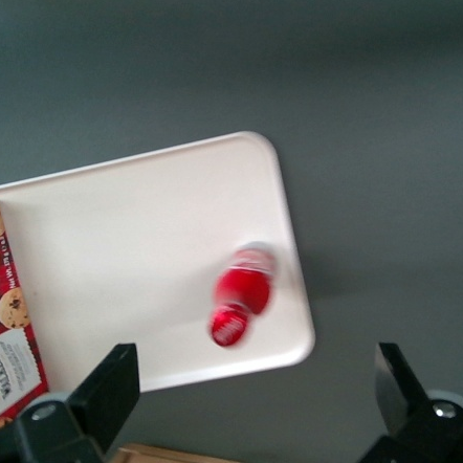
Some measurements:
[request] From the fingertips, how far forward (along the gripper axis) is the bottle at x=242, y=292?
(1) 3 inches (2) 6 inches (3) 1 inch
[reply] 2
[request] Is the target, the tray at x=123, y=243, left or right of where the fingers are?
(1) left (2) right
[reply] 1
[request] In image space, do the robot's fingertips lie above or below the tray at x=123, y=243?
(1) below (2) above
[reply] 1
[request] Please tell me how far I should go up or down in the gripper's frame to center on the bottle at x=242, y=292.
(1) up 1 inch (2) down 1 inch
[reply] 2
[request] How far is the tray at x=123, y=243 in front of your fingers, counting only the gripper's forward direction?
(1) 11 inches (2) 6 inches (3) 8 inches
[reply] 1
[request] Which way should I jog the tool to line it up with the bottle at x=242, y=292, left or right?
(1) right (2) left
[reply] 2
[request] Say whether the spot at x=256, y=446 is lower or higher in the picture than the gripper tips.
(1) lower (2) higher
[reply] 1
